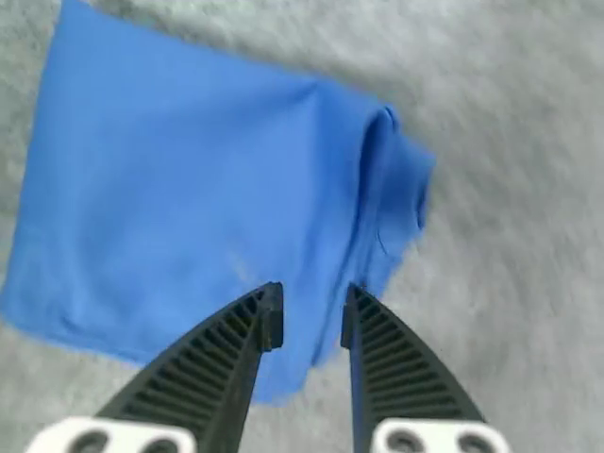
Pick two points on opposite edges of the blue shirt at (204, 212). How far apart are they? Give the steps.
Real span ≈ 17.9 cm
Edge pixels: (27, 160), (393, 268)
Span in the image = √((393 − 27)² + (268 − 160)²) = 382 px
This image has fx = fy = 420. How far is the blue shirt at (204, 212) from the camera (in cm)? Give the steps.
Depth = focal length × real span / span in the image = 420 × 17.9 / 382 = 19.7 cm
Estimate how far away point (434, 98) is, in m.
0.209
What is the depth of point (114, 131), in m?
0.189
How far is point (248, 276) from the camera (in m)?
0.209
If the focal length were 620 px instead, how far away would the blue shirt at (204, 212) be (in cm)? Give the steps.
Depth = focal length × real span / span in the image = 620 × 17.9 / 382 = 29.1 cm
